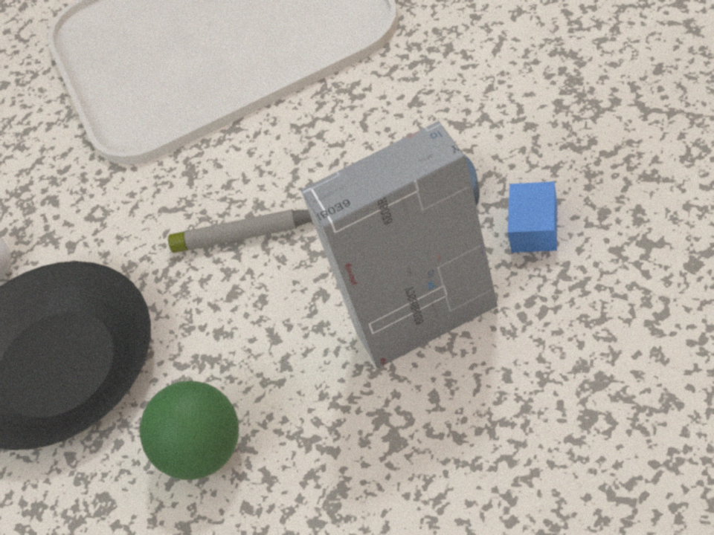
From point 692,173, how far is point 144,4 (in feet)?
1.76

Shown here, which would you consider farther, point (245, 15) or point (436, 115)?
point (245, 15)

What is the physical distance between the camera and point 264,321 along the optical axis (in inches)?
36.29

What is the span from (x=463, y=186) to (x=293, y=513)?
0.805 feet

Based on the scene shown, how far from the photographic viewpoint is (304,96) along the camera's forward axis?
104.9 centimetres

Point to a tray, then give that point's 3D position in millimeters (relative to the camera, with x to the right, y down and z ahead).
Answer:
[200, 62], at (-138, -180, 1096)

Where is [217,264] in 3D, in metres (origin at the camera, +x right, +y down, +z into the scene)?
(-0.108, -0.003, 0.963)

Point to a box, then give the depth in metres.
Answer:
(404,242), 0.789 metres

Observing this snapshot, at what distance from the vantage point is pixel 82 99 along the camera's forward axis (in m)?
1.10

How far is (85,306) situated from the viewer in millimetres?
958

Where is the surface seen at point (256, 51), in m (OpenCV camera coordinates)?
(-0.088, -0.189, 1.089)

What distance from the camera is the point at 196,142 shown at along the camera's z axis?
104.5 centimetres

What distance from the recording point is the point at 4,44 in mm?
1173

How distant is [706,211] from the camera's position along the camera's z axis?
35.27 inches

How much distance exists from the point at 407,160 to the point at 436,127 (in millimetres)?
30

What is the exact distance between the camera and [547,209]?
89.5cm

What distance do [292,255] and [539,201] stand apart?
19.2 cm

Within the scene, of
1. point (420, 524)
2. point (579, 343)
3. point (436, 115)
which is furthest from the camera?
point (436, 115)

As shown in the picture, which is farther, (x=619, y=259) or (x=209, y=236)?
(x=209, y=236)
